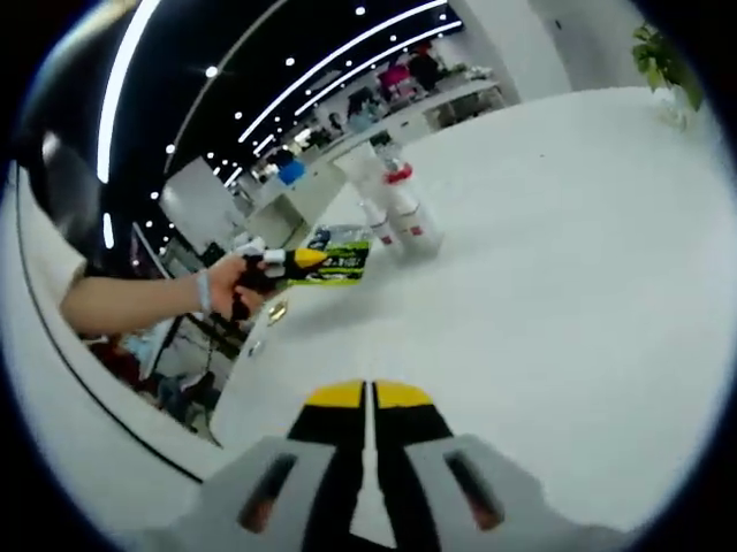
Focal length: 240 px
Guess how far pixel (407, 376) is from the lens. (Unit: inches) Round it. 9 in
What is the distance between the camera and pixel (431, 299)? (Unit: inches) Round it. 12 in
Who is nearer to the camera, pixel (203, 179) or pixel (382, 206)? Pixel (382, 206)
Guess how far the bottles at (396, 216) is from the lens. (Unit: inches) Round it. 13 in
